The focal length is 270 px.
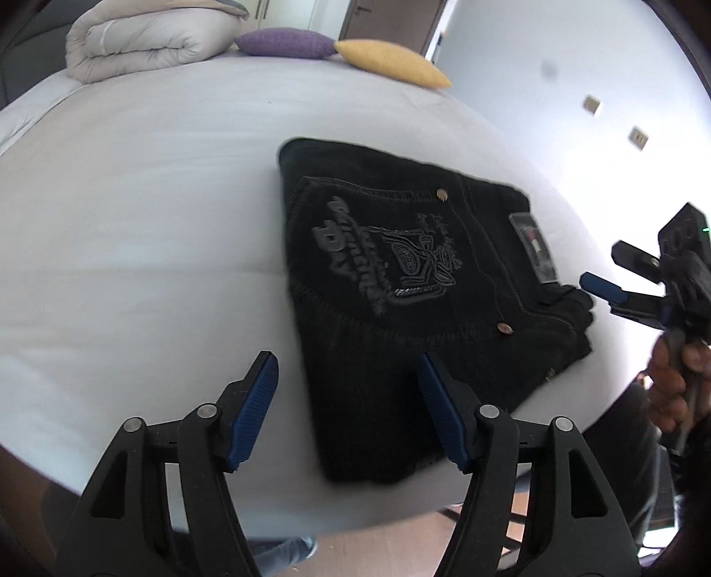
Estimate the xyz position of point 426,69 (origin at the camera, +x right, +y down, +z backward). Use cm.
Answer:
(29.8, -85.1, -79.1)

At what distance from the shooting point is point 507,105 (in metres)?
1.520

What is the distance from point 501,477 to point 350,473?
0.280 ft

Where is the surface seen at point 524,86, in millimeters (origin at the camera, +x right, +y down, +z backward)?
(1284, -1485, -1301)

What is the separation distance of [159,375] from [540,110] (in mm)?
2149

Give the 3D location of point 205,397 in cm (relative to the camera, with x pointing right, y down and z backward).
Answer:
(-7.8, 5.9, -12.7)

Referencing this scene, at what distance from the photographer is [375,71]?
2.550 feet

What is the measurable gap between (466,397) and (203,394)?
0.130 m

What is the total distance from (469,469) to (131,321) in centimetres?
19.5

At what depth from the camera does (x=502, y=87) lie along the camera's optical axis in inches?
60.26

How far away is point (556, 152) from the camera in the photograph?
3.808 feet

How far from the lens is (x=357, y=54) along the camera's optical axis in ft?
2.369

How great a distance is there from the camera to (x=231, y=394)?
0.084 meters

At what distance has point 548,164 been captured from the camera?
124.4cm

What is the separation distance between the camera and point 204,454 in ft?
0.180

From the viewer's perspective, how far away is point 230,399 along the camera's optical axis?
81 mm
